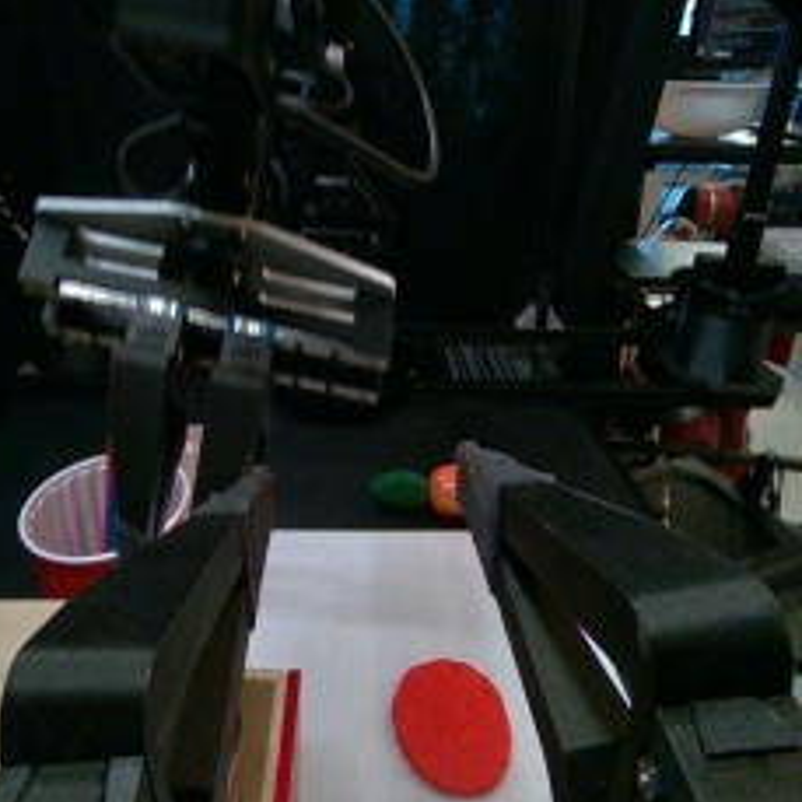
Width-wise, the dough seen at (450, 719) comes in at 8.0cm.
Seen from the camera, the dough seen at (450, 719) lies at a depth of 38.3cm.
